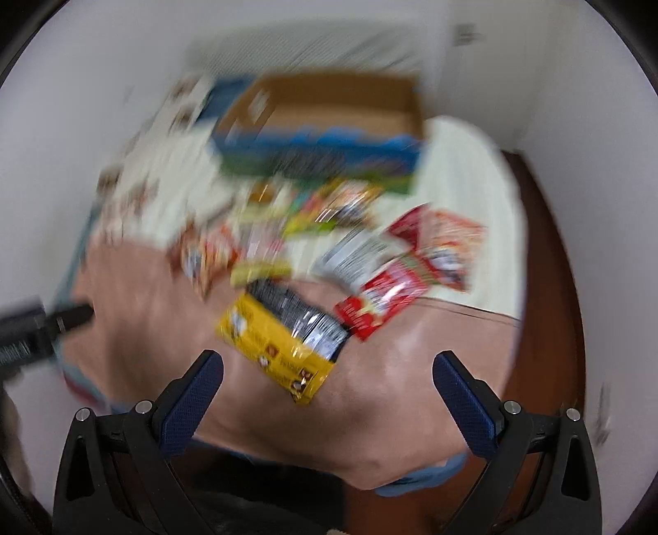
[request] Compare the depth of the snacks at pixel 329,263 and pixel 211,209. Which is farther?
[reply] Pixel 211,209
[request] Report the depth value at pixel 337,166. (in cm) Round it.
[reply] Roughly 35 centimetres
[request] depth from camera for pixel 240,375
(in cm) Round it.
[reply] Roughly 31 centimetres
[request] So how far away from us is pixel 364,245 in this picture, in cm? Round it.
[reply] Roughly 35 centimetres
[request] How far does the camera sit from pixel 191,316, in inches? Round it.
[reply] Roughly 14 inches
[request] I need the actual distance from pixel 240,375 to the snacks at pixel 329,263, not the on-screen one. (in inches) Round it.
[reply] Roughly 8 inches
